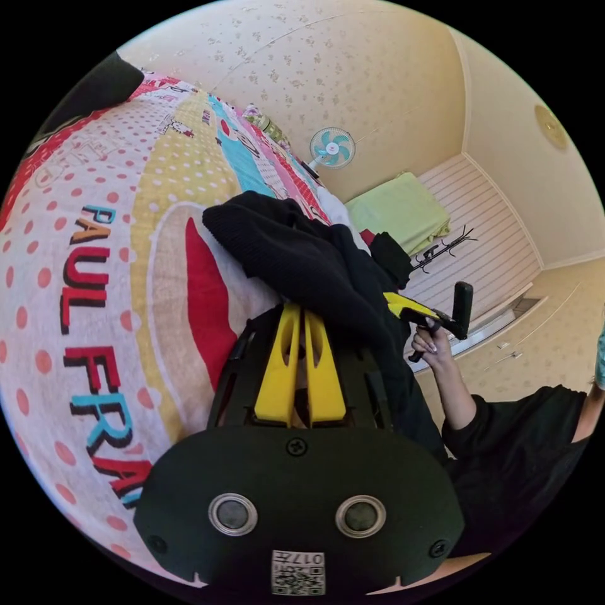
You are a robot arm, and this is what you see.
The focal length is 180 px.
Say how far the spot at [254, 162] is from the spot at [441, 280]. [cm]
261 centimetres

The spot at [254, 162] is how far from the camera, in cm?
33 centimetres

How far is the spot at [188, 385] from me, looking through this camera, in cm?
6 centimetres

